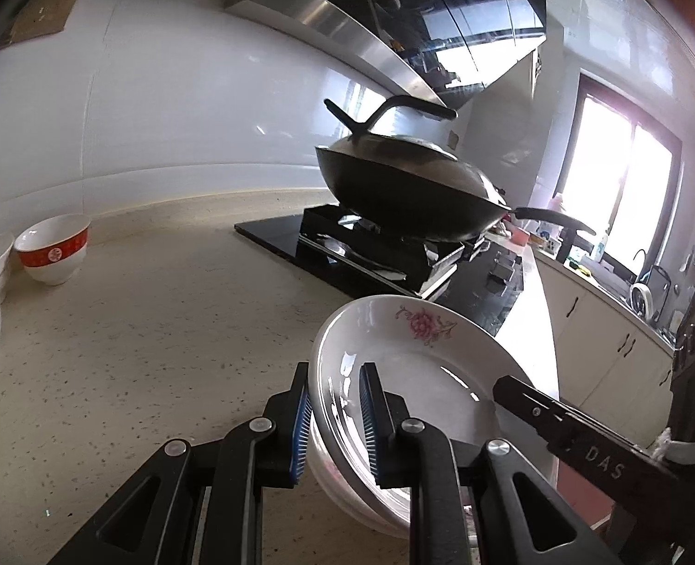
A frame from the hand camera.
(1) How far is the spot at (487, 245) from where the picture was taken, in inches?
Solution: 32 inches
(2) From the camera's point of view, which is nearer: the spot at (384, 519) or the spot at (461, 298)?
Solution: the spot at (384, 519)
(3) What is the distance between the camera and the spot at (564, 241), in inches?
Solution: 45 inches
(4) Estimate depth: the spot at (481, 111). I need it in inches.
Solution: 53 inches
